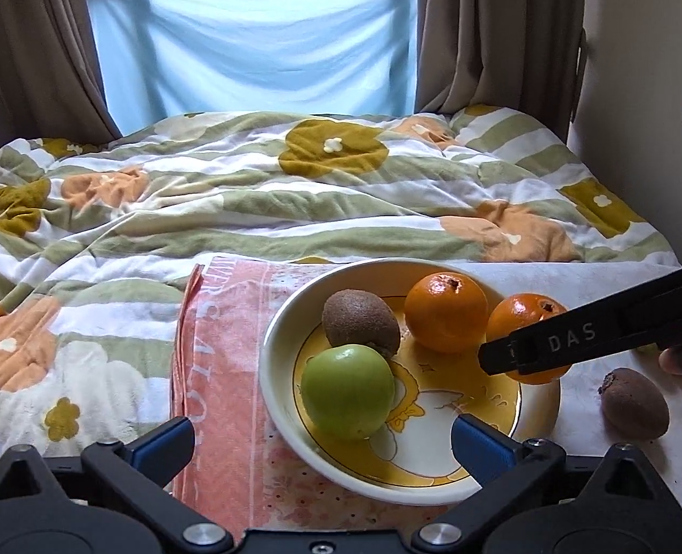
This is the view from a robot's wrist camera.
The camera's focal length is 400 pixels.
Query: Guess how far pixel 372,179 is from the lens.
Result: 0.861 metres
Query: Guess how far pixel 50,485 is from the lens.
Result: 0.060 metres
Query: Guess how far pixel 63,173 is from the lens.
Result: 0.891 metres
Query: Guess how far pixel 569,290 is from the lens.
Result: 0.358 metres
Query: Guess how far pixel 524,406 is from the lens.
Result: 0.242 metres
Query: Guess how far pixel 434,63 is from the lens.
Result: 1.177 metres
